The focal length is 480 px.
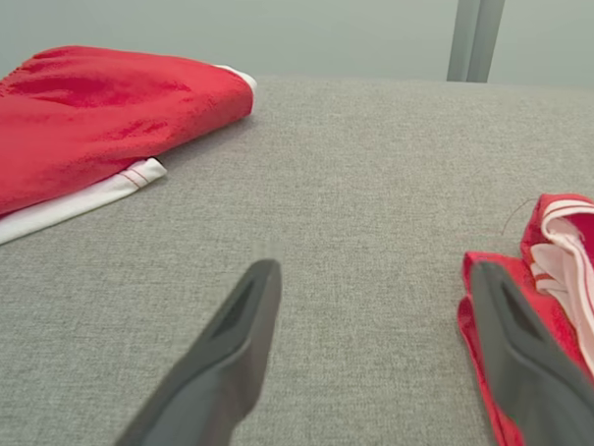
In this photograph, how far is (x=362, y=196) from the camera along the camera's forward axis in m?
0.258

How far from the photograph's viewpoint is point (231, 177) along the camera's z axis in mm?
275

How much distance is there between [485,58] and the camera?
0.708 metres

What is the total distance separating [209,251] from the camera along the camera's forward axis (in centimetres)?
22.8

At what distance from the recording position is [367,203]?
25.2 cm

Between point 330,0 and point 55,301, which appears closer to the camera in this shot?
point 55,301

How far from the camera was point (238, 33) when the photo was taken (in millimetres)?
699

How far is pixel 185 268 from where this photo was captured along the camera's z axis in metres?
0.221

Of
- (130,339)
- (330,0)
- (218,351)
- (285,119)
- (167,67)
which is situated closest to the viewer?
(218,351)

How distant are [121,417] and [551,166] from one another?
260mm

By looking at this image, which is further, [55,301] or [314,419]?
[55,301]

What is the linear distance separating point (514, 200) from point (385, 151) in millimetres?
84

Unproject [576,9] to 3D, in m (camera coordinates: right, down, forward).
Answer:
(0.400, -0.309, 0.655)

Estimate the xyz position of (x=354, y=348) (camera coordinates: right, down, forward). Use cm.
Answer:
(2.3, 4.9, 18.4)

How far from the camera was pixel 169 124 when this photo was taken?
0.907ft

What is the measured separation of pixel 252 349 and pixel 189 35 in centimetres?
69.0

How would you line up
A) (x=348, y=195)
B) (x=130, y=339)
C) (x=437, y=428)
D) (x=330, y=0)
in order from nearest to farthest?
(x=437, y=428), (x=130, y=339), (x=348, y=195), (x=330, y=0)

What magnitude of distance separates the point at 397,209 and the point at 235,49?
0.543 meters

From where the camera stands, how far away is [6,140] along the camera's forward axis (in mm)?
260

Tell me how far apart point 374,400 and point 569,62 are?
73.5cm

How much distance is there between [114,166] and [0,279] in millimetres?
76

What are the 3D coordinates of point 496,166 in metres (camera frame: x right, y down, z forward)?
(0.120, -0.034, 0.279)

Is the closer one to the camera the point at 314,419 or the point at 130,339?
the point at 314,419
